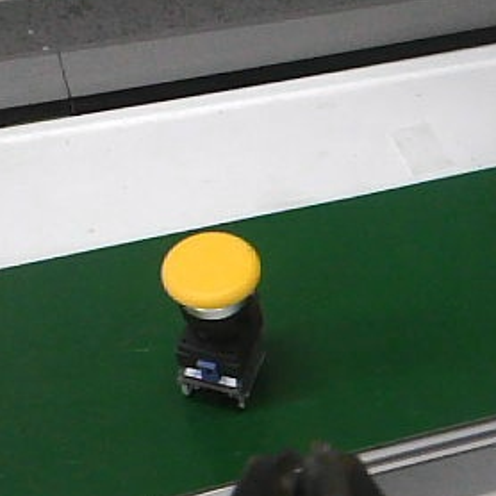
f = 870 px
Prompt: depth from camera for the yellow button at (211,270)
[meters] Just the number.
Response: 0.322

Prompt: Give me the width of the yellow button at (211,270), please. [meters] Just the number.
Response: 0.036

